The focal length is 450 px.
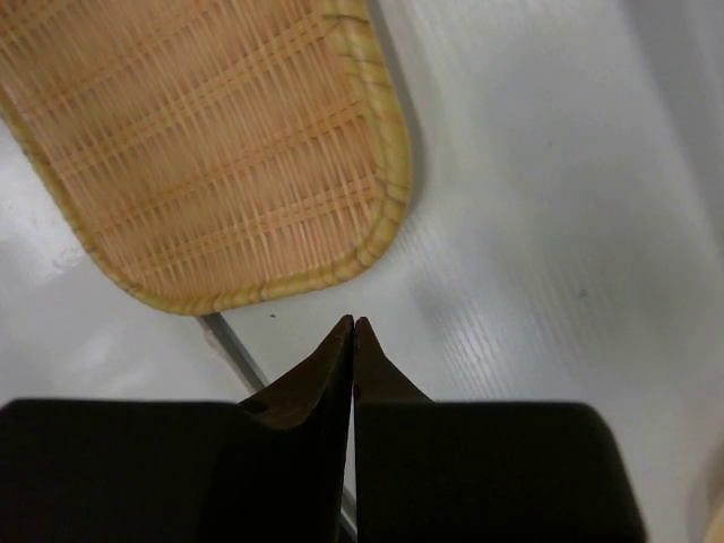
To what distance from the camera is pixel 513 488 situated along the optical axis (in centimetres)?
3.0

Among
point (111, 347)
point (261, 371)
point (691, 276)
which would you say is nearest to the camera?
point (691, 276)

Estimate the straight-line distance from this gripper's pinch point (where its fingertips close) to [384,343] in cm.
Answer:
9.5

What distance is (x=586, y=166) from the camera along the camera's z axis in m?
0.168

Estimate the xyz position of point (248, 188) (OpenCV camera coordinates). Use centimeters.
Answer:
(-6.1, -4.0, 21.9)

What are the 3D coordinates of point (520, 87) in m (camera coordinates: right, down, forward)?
(0.055, -0.067, 0.163)

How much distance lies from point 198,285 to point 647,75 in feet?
0.741

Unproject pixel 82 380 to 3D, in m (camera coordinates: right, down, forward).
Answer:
(-0.234, 0.091, 0.355)

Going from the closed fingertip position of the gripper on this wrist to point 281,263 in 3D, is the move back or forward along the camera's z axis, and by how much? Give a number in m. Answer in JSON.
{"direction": "forward", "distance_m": 0.073}

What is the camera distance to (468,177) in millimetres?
185

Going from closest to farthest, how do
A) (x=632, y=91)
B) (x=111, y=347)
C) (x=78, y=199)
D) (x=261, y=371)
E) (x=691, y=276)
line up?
(x=632, y=91) → (x=691, y=276) → (x=78, y=199) → (x=261, y=371) → (x=111, y=347)

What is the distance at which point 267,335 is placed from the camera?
0.268 meters

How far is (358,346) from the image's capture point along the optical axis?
11.2 cm

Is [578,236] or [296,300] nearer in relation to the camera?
[578,236]

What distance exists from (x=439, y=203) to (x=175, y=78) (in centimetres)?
13.8

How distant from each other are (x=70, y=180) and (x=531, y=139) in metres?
0.240

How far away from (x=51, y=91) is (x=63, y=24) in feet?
0.120

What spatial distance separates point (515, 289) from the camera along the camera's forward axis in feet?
0.659

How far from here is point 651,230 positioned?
0.171 m

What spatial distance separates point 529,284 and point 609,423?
0.280ft

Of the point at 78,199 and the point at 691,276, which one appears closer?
the point at 691,276

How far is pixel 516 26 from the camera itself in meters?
0.155

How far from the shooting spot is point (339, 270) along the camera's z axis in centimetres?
20.7

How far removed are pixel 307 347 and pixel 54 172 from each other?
0.562ft

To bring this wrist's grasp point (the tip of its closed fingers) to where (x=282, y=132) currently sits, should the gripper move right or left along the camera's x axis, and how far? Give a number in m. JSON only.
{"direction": "left", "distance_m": 0.035}

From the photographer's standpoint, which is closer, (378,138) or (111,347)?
(378,138)

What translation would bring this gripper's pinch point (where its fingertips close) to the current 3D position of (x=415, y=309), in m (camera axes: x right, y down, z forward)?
(0.028, 0.002, 0.075)
